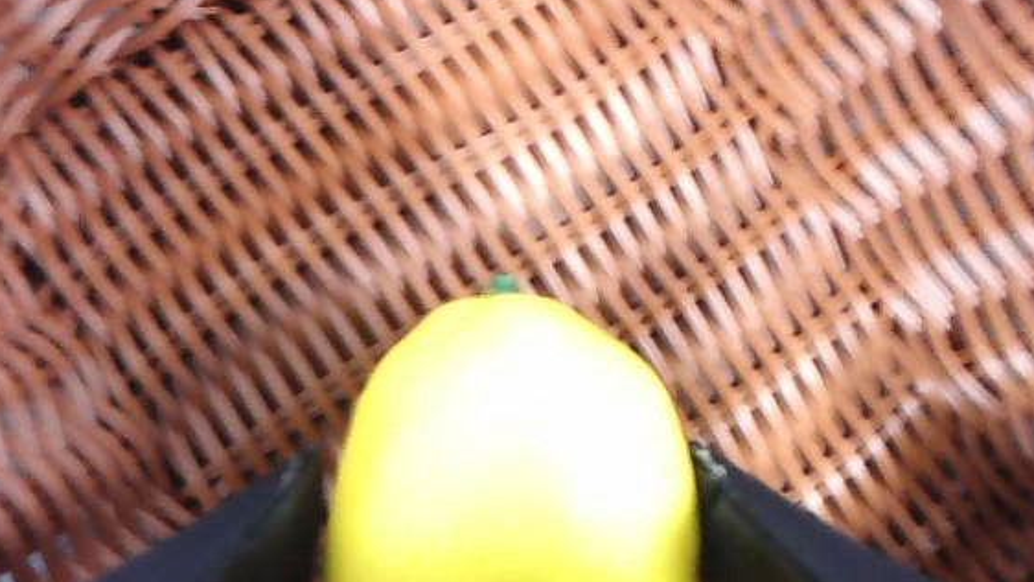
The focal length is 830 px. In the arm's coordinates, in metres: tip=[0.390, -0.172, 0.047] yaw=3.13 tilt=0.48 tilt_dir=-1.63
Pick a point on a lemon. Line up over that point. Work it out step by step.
Lemon: pixel (512, 540)
Where the gripper would land: (502, 472)
Offset right in the image ≈ 0.000 m
Offset up in the image ≈ -0.006 m
Image right, in the arm's axes = (cos(yaw), sin(yaw)) = (cos(3.13), sin(3.13)) = (-1.000, 0.012)
Image up, in the arm's axes = (-sin(yaw), cos(yaw)) = (-0.012, -1.000)
Move = offset right × image right + offset up × image up = 0.000 × (-1.000, 0.012) + (-0.006) × (-0.012, -1.000) = (0.000, 0.006) m
New position = tip + move = (0.390, -0.172) + (0.000, 0.006) = (0.390, -0.166) m
Length of the move = √(0.000² + 0.006²) = 0.006 m
Lined up before moving (within 0.02 m)? 0.006 < 0.02, so yes
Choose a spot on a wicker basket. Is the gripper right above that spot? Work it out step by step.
Wicker basket: pixel (241, 109)
Where the gripper would land: (502, 472)
Offset right in the image ≈ -0.051 m
Offset up in the image ≈ 0.068 m
Image right, in the arm's axes = (cos(yaw), sin(yaw)) = (cos(3.13), sin(3.13)) = (-1.000, 0.012)
Image up, in the arm's axes = (-sin(yaw), cos(yaw)) = (-0.012, -1.000)
Move = offset right × image right + offset up × image up = -0.051 × (-1.000, 0.012) + 0.068 × (-0.012, -1.000) = (0.050, -0.069) m
New position = tip + move = (0.390, -0.172) + (0.050, -0.069) = (0.440, -0.241) m
Length of the move = √(0.050² + (-0.069)²) = 0.085 m
Lined up (within 0.02 m)? 0.085 ≥ 0.02, so no
